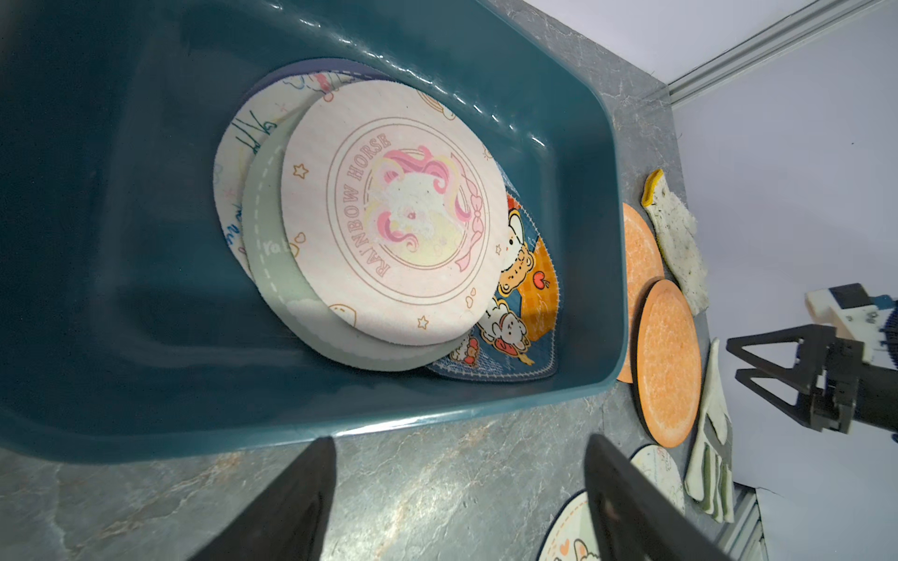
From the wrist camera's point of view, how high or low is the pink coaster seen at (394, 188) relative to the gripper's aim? up: 41 mm
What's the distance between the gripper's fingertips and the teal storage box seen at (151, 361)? 159 mm
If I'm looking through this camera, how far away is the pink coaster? 216 mm
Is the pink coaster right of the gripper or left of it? left
